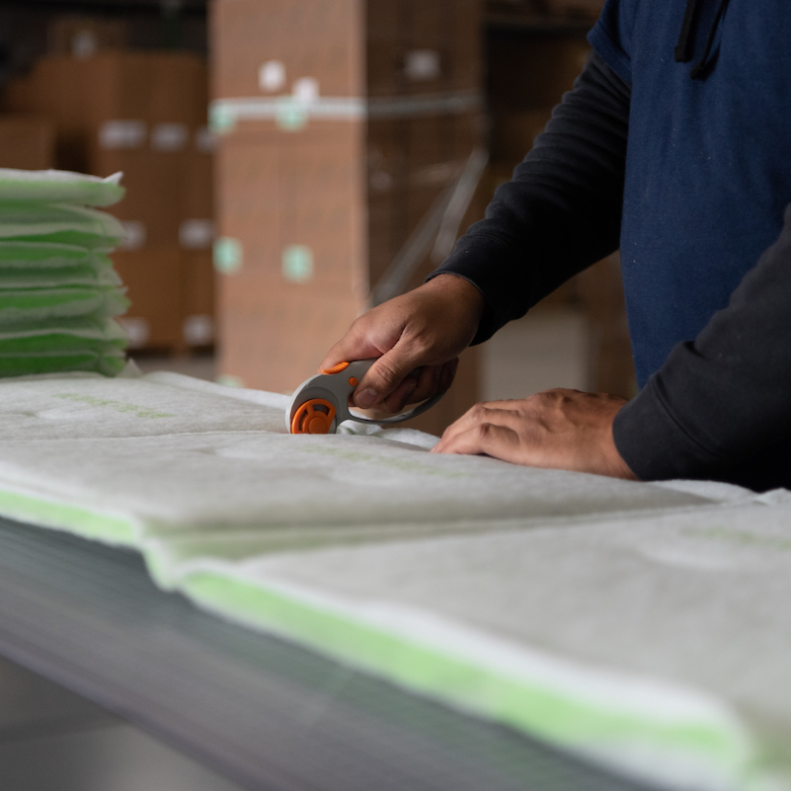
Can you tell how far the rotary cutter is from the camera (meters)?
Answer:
1.9 m
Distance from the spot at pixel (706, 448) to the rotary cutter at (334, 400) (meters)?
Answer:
0.4 m
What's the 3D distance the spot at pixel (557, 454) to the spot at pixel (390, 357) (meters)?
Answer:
0.3 m
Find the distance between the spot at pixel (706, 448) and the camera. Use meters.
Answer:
1.6 m
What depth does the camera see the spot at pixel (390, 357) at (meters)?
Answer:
1.9 m
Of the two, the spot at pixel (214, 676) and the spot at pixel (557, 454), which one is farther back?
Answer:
The spot at pixel (557, 454)
